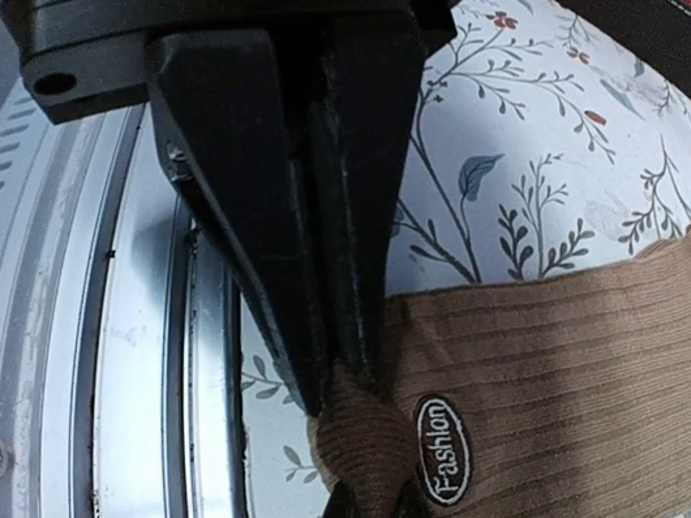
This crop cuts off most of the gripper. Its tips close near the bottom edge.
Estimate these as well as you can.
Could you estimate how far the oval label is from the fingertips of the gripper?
0.8 in.

